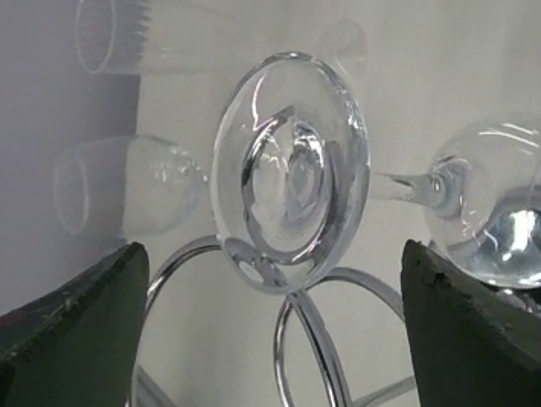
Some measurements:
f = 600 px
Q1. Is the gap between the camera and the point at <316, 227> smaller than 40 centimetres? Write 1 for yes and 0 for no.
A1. 1

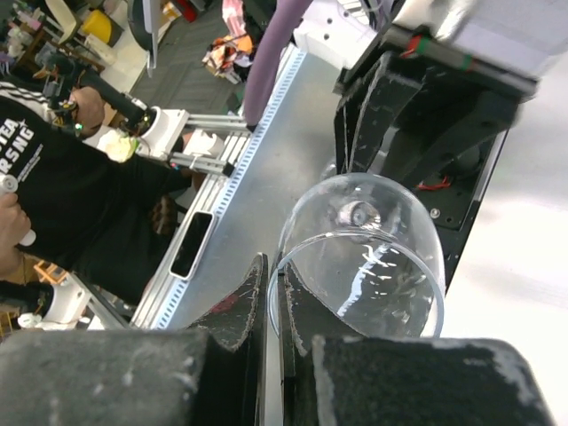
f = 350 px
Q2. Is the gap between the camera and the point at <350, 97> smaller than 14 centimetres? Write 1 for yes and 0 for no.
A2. 0

